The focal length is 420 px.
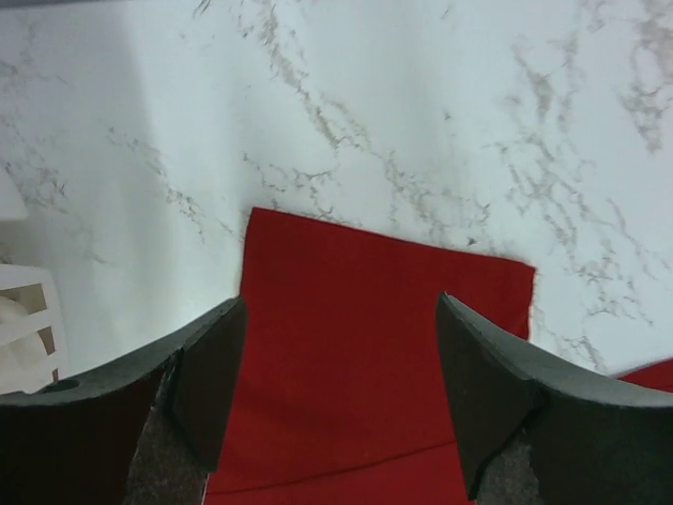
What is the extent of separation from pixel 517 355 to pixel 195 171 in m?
0.211

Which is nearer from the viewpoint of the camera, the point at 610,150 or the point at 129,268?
the point at 129,268

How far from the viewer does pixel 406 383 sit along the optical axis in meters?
0.262

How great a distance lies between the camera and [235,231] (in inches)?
9.87

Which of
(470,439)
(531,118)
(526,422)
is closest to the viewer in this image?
(526,422)

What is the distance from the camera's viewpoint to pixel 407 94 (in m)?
0.264

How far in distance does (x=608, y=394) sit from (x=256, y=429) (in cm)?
22.3

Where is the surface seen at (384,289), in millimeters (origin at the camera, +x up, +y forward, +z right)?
(-23, 260, 30)

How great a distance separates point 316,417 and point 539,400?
0.680ft

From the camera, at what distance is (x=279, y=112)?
25.2cm

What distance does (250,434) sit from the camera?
0.250 m

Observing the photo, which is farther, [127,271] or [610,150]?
[610,150]

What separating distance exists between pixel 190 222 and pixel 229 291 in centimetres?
4.7

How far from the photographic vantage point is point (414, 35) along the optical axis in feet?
0.863

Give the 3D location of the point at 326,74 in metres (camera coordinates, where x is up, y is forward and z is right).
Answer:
(0.109, 0.256, -0.006)

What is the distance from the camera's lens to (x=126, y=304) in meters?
0.243

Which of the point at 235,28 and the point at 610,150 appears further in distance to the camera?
the point at 610,150

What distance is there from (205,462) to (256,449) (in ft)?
0.519

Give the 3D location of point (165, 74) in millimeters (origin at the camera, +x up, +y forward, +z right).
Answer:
(103, 242, -99)

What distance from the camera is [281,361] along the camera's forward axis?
254 mm

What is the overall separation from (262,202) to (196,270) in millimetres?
56

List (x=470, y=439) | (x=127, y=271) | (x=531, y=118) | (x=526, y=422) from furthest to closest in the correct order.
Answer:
1. (x=531, y=118)
2. (x=127, y=271)
3. (x=470, y=439)
4. (x=526, y=422)

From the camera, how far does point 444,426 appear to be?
0.872 ft
